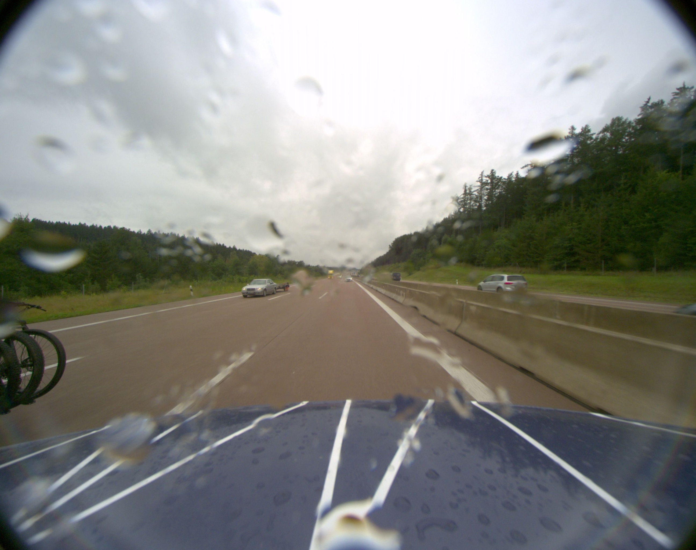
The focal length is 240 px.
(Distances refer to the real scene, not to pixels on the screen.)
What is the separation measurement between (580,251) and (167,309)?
161 feet

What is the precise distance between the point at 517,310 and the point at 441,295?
6.13 m

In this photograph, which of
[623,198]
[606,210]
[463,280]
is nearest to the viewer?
[623,198]

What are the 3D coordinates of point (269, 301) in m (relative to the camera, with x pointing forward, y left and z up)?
(16.45, 5.39, -1.61)

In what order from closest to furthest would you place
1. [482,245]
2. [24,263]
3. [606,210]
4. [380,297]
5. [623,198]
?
[380,297] < [24,263] < [623,198] < [606,210] < [482,245]

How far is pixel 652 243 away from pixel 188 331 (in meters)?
45.4

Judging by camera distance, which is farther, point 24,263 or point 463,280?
point 463,280

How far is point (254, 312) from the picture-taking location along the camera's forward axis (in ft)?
38.2

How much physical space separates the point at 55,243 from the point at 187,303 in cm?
4259

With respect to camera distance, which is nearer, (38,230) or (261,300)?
(261,300)

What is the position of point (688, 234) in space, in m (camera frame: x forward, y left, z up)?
(24.79, -34.35, 4.40)

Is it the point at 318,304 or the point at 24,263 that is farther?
the point at 24,263

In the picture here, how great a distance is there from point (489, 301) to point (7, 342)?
10795 mm

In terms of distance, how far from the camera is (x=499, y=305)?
26.7 feet

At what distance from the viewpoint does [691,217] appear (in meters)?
24.1

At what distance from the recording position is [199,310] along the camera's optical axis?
512 inches

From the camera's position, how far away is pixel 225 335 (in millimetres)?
7240

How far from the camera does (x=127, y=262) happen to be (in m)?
79.8

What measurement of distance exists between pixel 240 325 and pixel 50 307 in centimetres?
1782

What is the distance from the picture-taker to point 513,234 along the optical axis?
195ft

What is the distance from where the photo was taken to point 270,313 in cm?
1118

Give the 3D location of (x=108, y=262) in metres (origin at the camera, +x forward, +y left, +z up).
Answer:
(52.15, 51.30, 3.30)

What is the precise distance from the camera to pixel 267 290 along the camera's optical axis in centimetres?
1984
